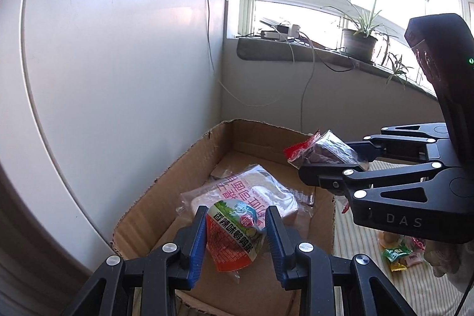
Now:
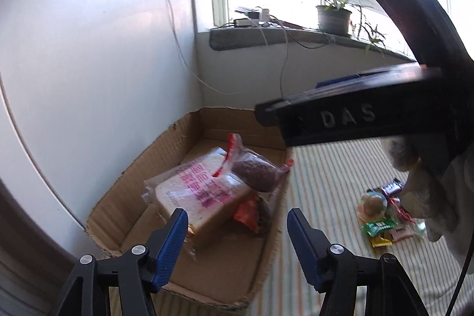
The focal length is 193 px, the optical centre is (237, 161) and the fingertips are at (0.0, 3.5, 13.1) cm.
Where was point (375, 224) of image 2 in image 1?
[393, 250]
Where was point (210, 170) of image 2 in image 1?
[250, 187]
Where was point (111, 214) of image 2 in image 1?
[139, 226]
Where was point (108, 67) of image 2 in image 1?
[146, 59]
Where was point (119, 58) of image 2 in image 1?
[158, 51]
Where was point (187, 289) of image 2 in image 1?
[224, 311]
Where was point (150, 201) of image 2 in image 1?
[185, 215]
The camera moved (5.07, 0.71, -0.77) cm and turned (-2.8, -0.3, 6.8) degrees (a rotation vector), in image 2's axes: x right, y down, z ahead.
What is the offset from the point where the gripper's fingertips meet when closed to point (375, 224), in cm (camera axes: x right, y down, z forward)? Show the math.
In image 1: (393, 250)
Lens distortion: too large to triangulate
Depth by eye ≈ 17.7 cm
Right of the camera ≈ 16.3 cm
Down from the camera ≈ 7.5 cm
From the fingertips = (right, down, depth) - fingertips = (16.3, 7.5, 17.7) - (0.0, 3.5, 13.1) = (16.3, 4.0, 4.6) cm
Between the fingers? no
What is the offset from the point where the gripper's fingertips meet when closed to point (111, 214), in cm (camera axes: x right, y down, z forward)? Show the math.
In image 1: (139, 226)
Lens distortion: too large to triangulate
Depth by eye ≈ 17.0 cm
Right of the camera ≈ -13.6 cm
Down from the camera ≈ 5.8 cm
From the fingertips = (right, down, depth) - fingertips = (-13.6, 5.8, 17.0) - (0.0, 3.5, 13.1) = (-13.6, 2.3, 3.9) cm
Between the fingers? no
